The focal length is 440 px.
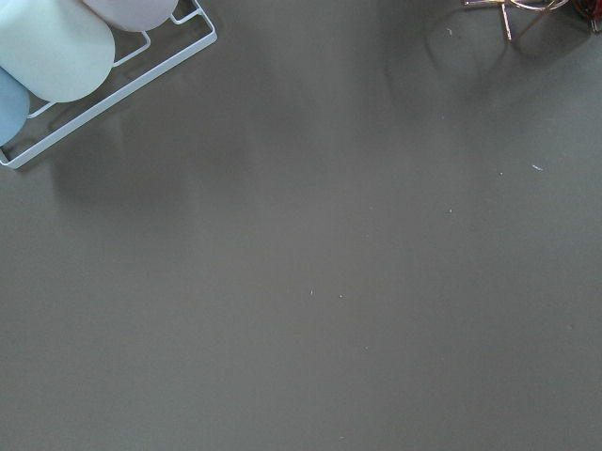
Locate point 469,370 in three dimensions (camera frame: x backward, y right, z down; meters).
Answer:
(-0.398, 0.153, 0.130)

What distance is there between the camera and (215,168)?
0.407 meters

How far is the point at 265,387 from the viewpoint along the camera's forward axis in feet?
1.283

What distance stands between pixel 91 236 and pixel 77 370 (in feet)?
0.393

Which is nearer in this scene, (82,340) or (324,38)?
(82,340)

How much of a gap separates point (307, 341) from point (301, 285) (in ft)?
0.167

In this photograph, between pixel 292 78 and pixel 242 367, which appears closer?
pixel 242 367

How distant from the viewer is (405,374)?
15.59 inches

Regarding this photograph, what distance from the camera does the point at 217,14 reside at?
1.379ft

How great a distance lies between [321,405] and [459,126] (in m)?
0.290

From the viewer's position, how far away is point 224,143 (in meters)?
0.409

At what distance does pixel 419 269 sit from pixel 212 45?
0.944 feet

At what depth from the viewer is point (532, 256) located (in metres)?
0.409

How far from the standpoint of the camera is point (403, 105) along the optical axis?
41.8cm

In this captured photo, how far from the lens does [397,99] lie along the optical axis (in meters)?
0.418

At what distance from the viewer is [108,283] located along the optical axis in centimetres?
39.5

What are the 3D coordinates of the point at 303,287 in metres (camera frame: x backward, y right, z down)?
(-0.400, 0.002, 0.055)

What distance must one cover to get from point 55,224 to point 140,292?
3.96 inches

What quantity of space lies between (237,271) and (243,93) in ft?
0.550

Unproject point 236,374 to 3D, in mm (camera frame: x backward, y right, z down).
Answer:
(-391, -58, 131)

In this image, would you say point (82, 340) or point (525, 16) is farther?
point (525, 16)
